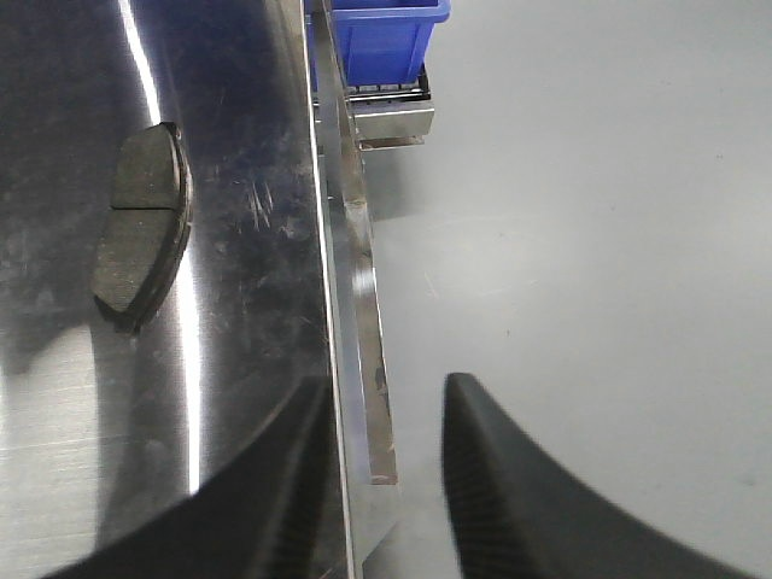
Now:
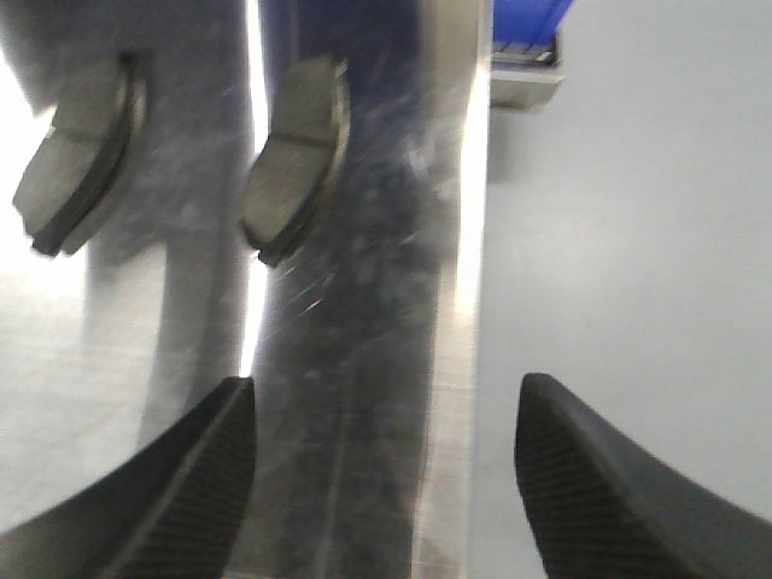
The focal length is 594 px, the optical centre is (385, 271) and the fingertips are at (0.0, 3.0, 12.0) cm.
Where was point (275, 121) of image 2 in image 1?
[116, 194]
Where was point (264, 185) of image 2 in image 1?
[112, 258]
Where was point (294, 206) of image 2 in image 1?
[144, 273]
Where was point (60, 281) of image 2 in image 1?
out of view
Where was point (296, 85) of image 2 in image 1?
[132, 157]
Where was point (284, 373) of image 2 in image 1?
[156, 436]
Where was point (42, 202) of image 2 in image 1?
out of view
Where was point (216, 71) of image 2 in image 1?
[56, 158]
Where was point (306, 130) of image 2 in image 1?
[147, 198]
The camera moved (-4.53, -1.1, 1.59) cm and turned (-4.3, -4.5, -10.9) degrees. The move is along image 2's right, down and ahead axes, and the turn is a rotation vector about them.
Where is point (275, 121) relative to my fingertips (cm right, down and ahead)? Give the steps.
Match in image 1: (116, 194)
Lens distortion: small
Without the rotation = (116, 194) rotated by (4.3, 4.5, 10.9) degrees = (190, 107)
Parallax in x = 190 - 275 = -85 px
Pixels from centre = 190 - 385 = -195 px
Depth = (focal length × move right - pixels from centre × move ahead) / parallax = (594 × (-4.53) - (-195) × 1.59) / (-85) = (-2690.82 - (-310.05)) / (-85) = -2380.77 / (-85) = 28.0 cm
Right of the camera = (x - centre x) × depth / focal length = (275 - 385) × 28.0 / 594 = -5.2 cm
Down from the camera = (y - centre y) × depth / focal length = (121 - 271) × 28.0 / 594 = -7.1 cm
Offset = (right, down, depth) - fingertips = (-5.2, -7.1, 28.0) - (0.0, 3.0, 12.0) = (-5.2, -10.1, 16.0) cm
Would the fingertips close on that exact spot? no
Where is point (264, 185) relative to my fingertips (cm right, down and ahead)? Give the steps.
Match in image 1: (112, 258)
Lens distortion: small
Without the rotation = (112, 258) rotated by (4.3, 4.5, 10.9) degrees = (176, 169)
Parallax in x = 176 - 264 = -88 px
Pixels from centre = 176 - 385 = -209 px
Depth = (focal length × move right - pixels from centre × move ahead) / parallax = (594 × (-4.53) - (-209) × 1.59) / (-88) = (-2690.82 - (-332.31)) / (-88) = -2358.51 / (-88) = 26.8 cm
Right of the camera = (x - centre x) × depth / focal length = (264 - 385) × 26.8 / 594 = -5.5 cm
Down from the camera = (y - centre y) × depth / focal length = (185 - 271) × 26.8 / 594 = -3.9 cm
Offset = (right, down, depth) - fingertips = (-5.5, -3.9, 26.8) - (0.0, 3.0, 12.0) = (-5.5, -6.9, 14.8) cm
Would the fingertips close on that exact spot? no
